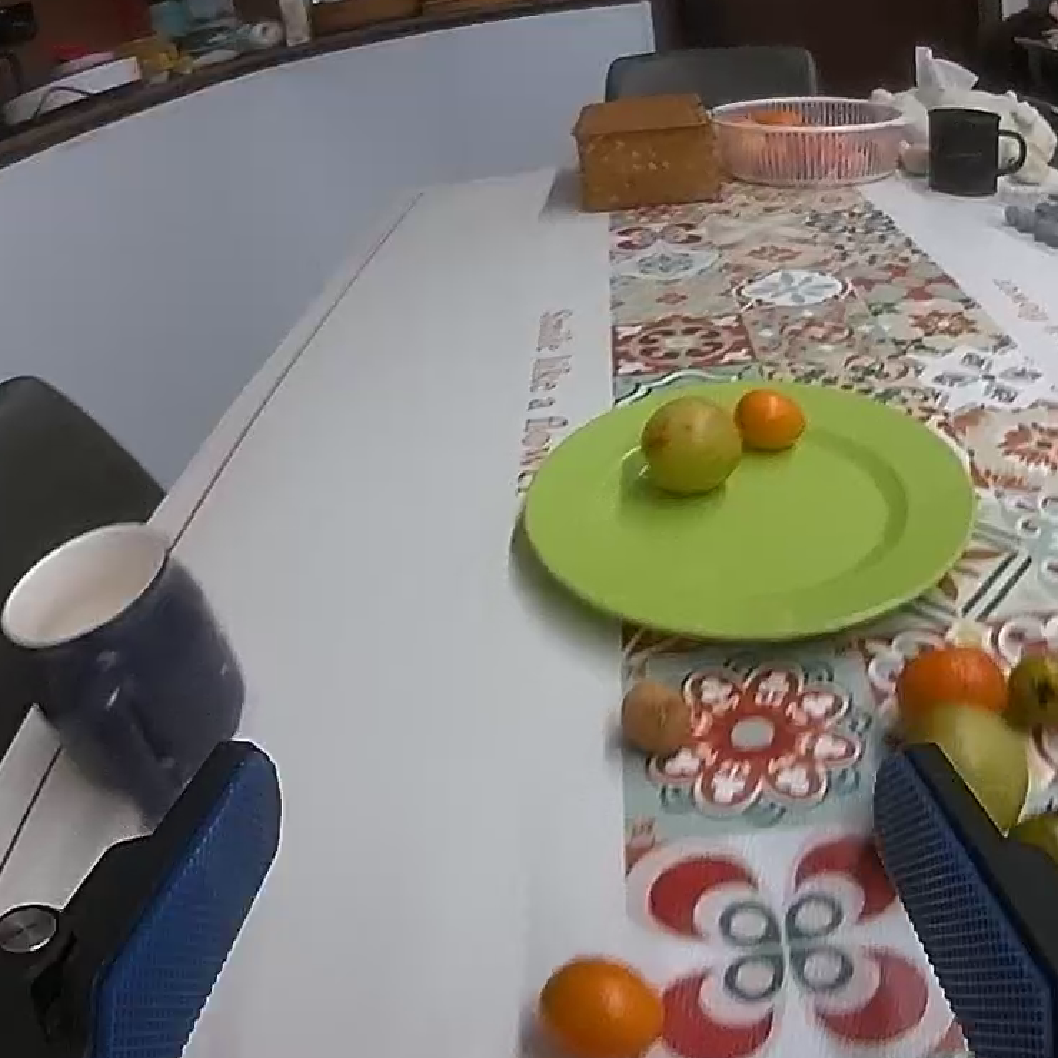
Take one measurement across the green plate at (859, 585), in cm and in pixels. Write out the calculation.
Physical span ≈ 21.6 cm
Edges: (523, 508), (972, 516)
Span in the image = √((972 − 523)² + (516 − 508)²) = 449 px
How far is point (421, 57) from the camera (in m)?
1.810
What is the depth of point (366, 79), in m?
1.836
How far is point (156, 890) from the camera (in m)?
0.081
